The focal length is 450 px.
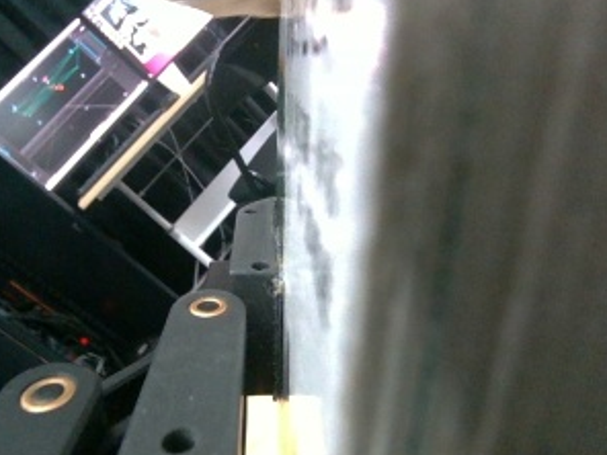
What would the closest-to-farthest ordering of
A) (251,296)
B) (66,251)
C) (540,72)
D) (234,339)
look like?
(540,72), (234,339), (251,296), (66,251)

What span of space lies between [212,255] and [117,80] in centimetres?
88.9

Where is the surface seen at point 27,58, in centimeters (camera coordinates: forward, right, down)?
(173.4, -114.1, -70.1)

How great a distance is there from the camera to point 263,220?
0.418 feet

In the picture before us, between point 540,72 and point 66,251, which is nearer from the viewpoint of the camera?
point 540,72

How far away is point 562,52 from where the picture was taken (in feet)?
0.134

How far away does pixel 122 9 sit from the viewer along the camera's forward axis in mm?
1776

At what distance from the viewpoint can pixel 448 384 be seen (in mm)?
49

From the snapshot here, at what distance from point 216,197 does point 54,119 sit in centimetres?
71.1

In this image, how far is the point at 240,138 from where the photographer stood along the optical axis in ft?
7.004

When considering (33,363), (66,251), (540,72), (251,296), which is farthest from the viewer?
(66,251)

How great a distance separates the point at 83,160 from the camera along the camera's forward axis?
1682 millimetres

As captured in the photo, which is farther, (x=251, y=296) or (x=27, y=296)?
(x=27, y=296)

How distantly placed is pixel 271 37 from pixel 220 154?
982 millimetres

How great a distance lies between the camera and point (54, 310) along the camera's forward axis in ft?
5.967

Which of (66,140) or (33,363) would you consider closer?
(33,363)

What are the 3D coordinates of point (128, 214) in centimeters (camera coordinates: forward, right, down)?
(181.6, -73.9, -5.6)

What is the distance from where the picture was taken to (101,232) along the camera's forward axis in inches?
60.73

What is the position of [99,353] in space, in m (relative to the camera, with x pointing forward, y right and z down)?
(1.756, -0.836, 0.518)

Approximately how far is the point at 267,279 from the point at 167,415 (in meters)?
0.045

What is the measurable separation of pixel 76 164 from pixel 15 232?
0.353 m

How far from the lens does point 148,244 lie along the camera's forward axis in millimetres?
1871

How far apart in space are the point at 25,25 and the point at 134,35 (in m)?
0.447
